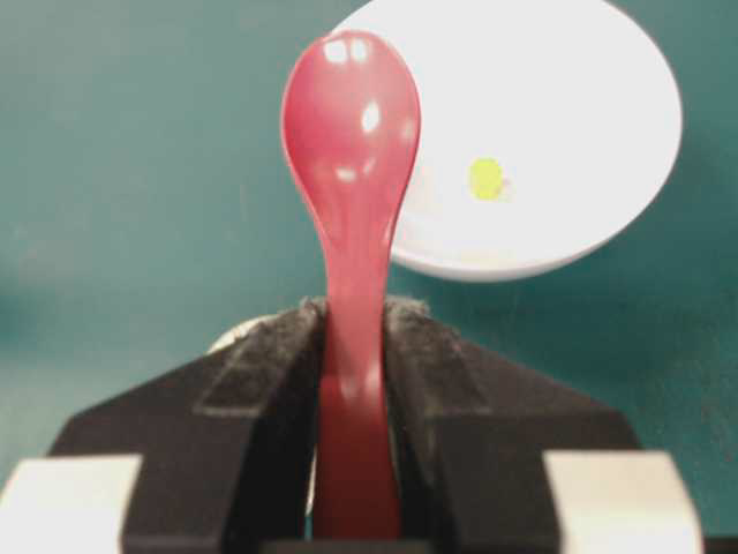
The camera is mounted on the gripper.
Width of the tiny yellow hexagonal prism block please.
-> 1.5 centimetres
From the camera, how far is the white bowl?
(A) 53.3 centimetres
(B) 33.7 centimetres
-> B
